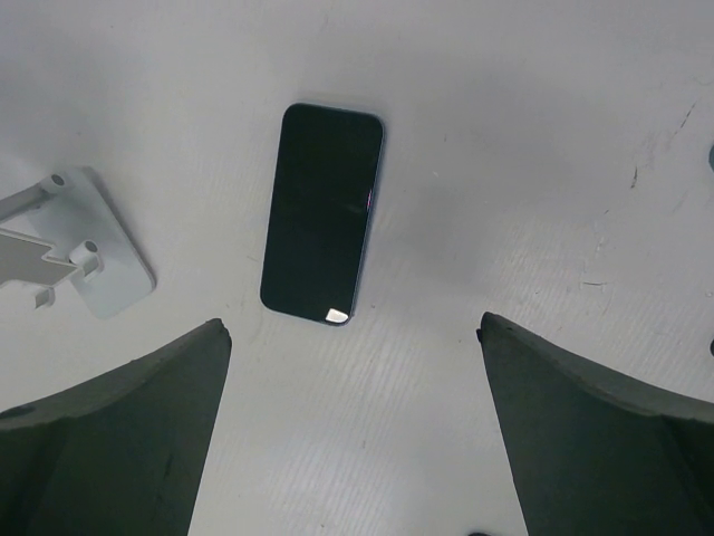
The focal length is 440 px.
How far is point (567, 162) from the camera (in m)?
0.267
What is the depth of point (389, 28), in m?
0.275
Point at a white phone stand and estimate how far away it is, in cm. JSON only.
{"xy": [80, 246], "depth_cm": 32.7}
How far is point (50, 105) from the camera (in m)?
0.336
